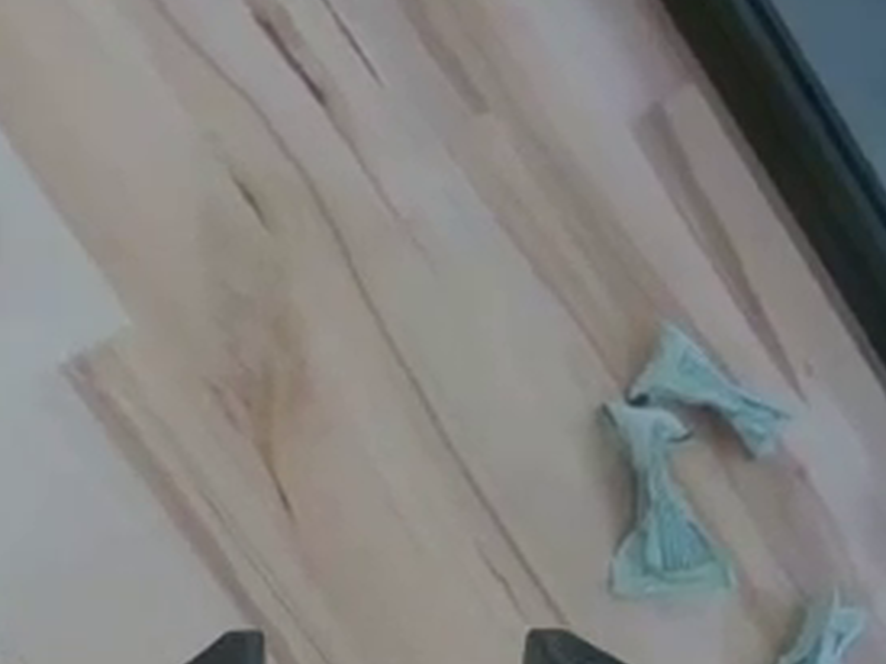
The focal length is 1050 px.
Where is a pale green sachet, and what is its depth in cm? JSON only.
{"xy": [668, 559], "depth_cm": 27.8}
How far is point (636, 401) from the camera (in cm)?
29.3
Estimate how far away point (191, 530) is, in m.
0.22
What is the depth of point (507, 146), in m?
0.29
